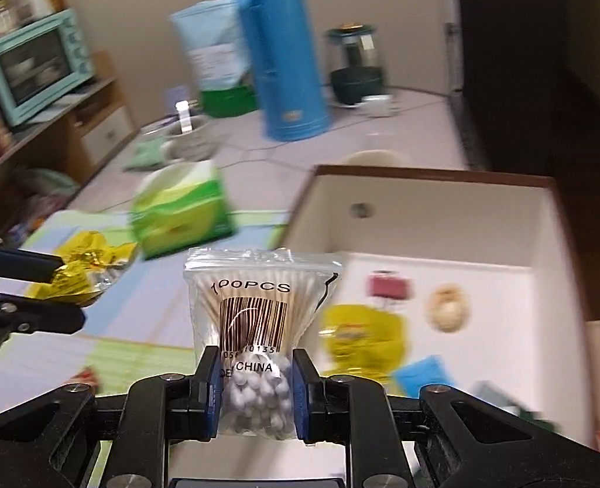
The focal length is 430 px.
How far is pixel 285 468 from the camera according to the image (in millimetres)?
317

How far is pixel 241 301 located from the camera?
0.148 m

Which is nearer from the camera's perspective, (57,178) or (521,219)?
(521,219)

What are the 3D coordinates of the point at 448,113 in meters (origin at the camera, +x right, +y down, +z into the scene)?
(0.293, -0.252, 0.796)

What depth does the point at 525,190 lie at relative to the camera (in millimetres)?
390

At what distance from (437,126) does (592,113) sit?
2396 millimetres

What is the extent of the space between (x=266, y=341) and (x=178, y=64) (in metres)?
1.503

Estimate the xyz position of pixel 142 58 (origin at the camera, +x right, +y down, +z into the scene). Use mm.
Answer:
(-558, -679, 1419)

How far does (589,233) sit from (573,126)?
1.087m

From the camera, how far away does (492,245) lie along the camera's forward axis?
17.41 inches

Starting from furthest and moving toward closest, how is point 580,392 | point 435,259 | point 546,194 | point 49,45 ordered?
1. point 49,45
2. point 435,259
3. point 546,194
4. point 580,392

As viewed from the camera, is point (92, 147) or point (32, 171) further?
point (92, 147)

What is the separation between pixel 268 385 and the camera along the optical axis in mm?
121

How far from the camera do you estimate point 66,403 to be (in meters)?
0.074

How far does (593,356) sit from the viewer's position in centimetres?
22.8

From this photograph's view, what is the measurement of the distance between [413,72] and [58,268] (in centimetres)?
129.8

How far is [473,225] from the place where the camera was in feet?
1.424

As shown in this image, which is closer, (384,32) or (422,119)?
(422,119)

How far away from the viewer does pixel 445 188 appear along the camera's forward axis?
41.9 centimetres

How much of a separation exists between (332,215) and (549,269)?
0.239 metres

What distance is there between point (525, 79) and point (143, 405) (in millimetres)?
1131

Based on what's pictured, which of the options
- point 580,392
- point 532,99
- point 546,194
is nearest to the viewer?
point 580,392

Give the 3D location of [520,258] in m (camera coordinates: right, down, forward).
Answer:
(0.244, 0.014, 0.440)
